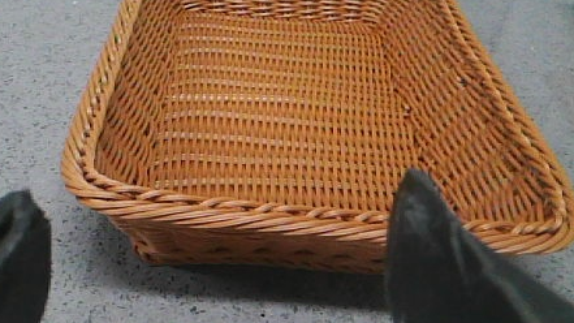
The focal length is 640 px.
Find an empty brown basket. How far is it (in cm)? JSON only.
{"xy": [310, 94], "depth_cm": 45.8}
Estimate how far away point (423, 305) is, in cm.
9.6
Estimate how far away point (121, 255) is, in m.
0.33
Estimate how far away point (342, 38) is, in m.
0.53
